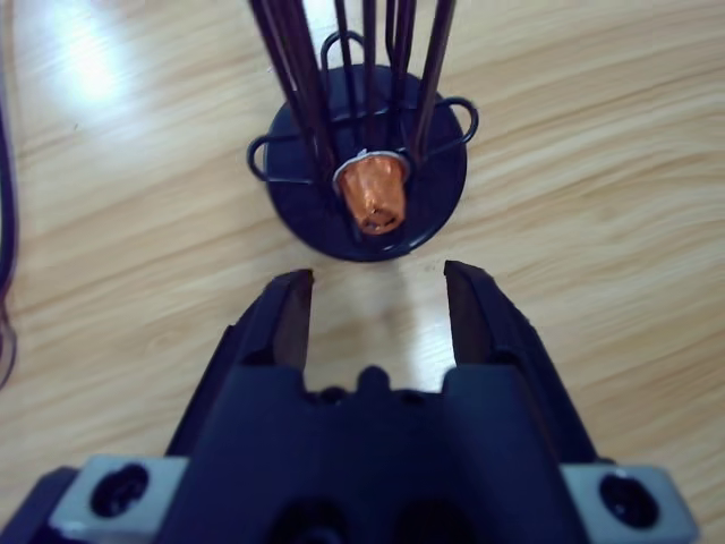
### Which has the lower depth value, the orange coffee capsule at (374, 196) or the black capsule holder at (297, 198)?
orange coffee capsule

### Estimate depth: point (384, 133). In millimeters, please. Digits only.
180

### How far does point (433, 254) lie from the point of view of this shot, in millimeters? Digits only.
186

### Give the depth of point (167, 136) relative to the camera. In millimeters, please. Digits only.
194

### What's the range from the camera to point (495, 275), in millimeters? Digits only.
184

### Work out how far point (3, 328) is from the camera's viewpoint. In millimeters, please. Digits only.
182

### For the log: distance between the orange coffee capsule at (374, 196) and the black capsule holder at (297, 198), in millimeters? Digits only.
55

